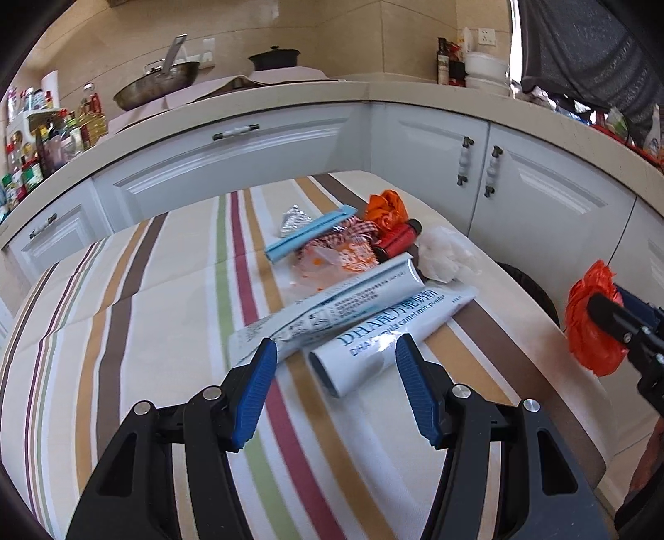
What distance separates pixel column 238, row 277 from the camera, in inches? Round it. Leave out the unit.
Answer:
8
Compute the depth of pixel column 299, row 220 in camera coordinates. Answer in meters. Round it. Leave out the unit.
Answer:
0.25
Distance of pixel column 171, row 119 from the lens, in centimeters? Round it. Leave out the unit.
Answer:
40
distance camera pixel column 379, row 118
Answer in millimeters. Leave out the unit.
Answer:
649
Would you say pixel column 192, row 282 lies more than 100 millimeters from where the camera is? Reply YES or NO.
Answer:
YES
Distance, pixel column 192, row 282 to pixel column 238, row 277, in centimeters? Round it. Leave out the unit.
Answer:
5
